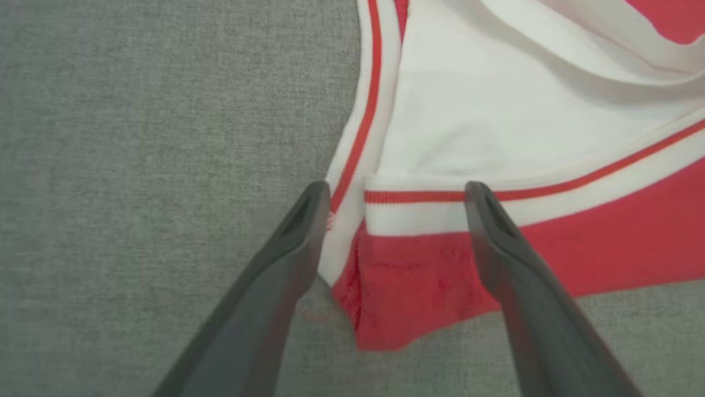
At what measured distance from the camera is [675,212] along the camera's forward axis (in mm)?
129

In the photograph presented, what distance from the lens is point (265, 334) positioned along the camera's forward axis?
69 mm

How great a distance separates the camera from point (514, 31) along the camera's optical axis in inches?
5.08

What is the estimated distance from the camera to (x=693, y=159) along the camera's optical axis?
0.426ft

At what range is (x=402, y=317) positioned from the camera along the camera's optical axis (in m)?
0.118

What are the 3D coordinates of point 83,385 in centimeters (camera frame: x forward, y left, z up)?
(11.5, 8.5, -5.9)

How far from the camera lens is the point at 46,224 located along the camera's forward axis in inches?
4.57

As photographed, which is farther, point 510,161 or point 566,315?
point 510,161

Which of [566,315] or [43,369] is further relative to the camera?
[43,369]

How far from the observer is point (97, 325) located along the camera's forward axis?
0.115m

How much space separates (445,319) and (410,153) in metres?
0.059

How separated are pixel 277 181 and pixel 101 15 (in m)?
0.093

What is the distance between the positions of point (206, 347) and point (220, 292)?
0.057 meters

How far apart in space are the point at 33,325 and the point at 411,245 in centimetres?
12.3

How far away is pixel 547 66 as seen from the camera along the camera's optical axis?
131mm

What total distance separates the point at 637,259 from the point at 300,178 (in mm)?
136

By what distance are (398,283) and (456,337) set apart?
0.095 ft

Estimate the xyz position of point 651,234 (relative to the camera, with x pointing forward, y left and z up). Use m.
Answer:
(0.128, -0.123, -0.015)

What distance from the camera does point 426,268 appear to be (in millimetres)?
119

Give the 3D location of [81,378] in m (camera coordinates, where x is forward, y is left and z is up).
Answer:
(0.115, 0.085, -0.057)

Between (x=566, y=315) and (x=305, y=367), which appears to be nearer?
(x=566, y=315)
